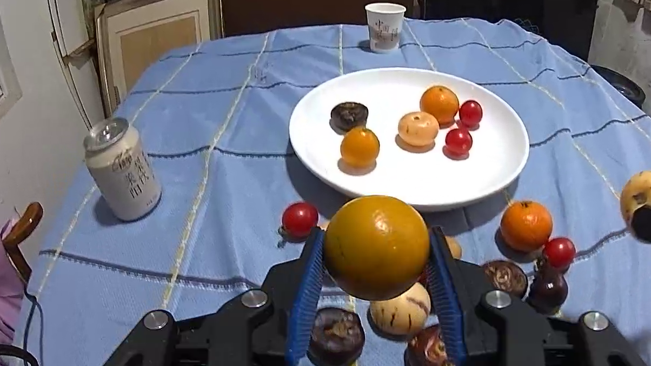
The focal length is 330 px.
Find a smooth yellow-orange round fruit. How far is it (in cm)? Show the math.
Pixel: (378, 243)
Endpoints: (324, 248), (429, 248)
Span in the image = 429 - 324 = 105 px
Physical span ≈ 3.5 cm
Depth = focal length × physical span / span in the image = 330 × 3.5 / 105 = 11.0 cm
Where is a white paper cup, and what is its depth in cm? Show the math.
Pixel: (384, 16)
Endpoints: (368, 27), (401, 27)
Span in the image = 401 - 368 = 33 px
Physical span ≈ 5.8 cm
Depth = focal length × physical span / span in the image = 330 × 5.8 / 33 = 58.0 cm
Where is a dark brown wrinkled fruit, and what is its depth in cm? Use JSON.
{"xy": [339, 333], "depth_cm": 18.7}
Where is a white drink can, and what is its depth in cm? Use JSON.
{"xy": [119, 167], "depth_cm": 23.4}
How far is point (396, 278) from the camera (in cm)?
10.1
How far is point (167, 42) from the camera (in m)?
1.144
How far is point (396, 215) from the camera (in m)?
0.106
